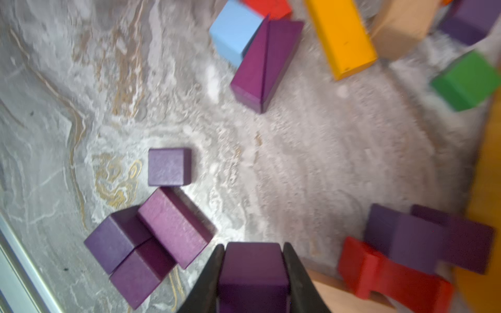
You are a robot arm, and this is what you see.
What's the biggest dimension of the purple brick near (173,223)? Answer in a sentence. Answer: The estimated length of the purple brick near (173,223) is 5.9 centimetres.
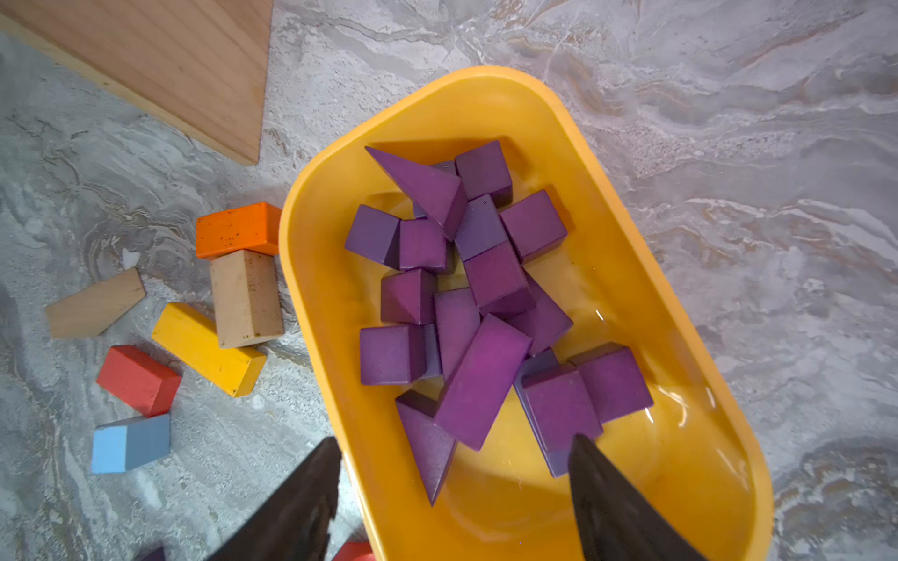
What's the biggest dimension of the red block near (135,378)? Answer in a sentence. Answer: The estimated length of the red block near (135,378) is 6.4 centimetres.
